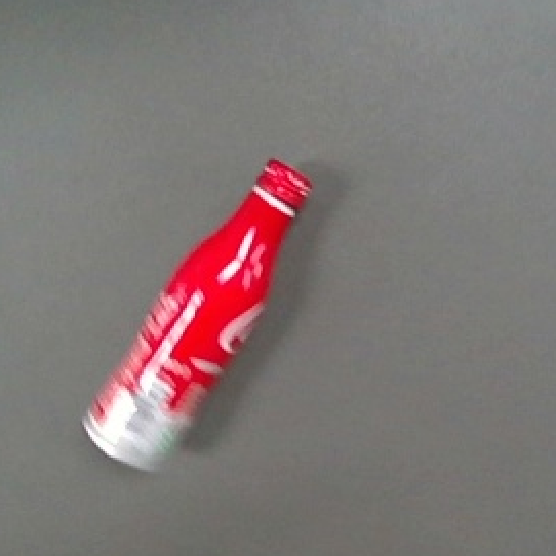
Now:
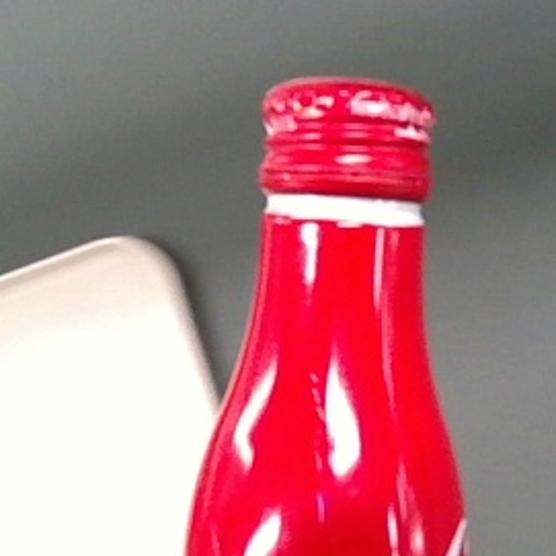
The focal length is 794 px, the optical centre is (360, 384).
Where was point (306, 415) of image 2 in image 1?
moved
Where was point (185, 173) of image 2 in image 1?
out of view
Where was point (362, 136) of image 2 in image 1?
moved
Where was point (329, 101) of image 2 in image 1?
moved
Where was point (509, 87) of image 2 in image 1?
out of view
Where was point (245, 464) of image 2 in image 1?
moved
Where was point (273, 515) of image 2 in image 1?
moved
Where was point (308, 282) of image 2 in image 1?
moved
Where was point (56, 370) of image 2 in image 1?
out of view
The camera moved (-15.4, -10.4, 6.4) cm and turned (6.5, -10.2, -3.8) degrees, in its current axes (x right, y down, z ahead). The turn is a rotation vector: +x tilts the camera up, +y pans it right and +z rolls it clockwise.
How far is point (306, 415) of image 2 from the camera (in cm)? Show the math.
In image 1: it moved, so can't triangulate
Estimated depth ≈ 11.7 cm
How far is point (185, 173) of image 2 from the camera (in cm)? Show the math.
In image 1: out of view, so can't triangulate
Estimated depth ≈ 43.1 cm
